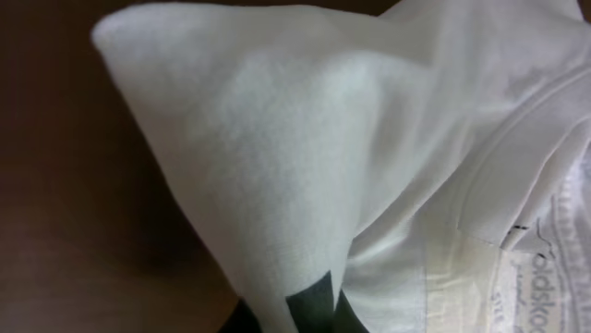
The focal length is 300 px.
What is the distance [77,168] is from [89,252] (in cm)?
2.5

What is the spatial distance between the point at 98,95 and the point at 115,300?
6.3cm

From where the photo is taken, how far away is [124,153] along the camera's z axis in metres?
0.091

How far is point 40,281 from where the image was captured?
0.277ft

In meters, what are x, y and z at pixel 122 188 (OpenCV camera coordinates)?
(-0.054, 0.006, 0.091)

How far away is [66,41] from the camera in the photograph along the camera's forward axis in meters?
0.083

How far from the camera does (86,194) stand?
0.088 meters

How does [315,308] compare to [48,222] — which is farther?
[48,222]

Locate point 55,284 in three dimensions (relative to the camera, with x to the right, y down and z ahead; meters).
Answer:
(-0.070, 0.034, 0.086)

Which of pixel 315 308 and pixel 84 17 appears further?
pixel 84 17

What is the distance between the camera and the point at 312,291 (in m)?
0.069

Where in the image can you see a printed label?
(537,294)

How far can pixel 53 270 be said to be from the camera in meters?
0.086

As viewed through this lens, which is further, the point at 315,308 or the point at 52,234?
the point at 52,234

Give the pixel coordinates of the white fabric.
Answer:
(305, 158)

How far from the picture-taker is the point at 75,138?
0.281 ft

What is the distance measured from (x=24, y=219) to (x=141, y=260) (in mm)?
33

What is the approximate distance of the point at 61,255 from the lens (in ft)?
0.283
